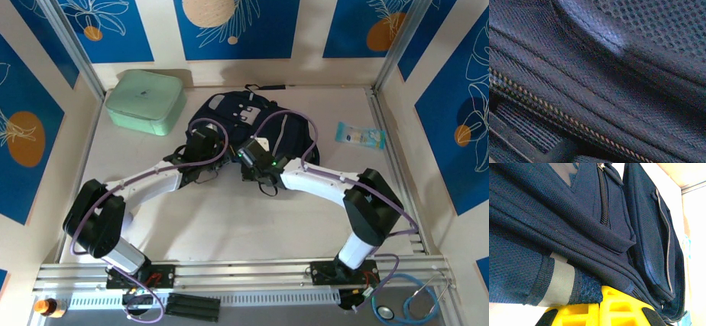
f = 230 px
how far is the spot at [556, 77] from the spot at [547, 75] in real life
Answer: 0.3 cm
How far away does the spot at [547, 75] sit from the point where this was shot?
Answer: 7.2 cm
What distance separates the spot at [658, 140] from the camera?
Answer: 7.0 cm
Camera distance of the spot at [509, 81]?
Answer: 6.9 cm
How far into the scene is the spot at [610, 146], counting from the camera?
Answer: 7.1 cm
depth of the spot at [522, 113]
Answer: 7.4 cm
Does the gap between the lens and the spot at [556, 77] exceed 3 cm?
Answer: Yes
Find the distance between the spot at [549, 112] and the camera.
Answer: 6.9 cm
